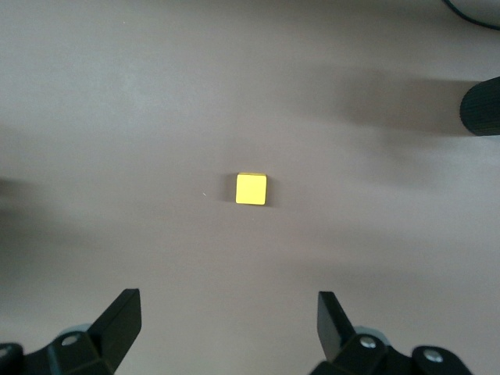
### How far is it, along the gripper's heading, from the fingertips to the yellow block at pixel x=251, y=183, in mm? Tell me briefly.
355 millimetres.

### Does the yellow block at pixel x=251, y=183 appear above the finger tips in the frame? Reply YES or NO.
YES.

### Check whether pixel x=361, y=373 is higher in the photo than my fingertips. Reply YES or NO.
NO.

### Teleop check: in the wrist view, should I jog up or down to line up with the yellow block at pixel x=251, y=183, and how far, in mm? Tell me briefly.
About 27 millimetres up.

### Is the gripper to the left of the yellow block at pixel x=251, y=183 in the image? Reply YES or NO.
YES

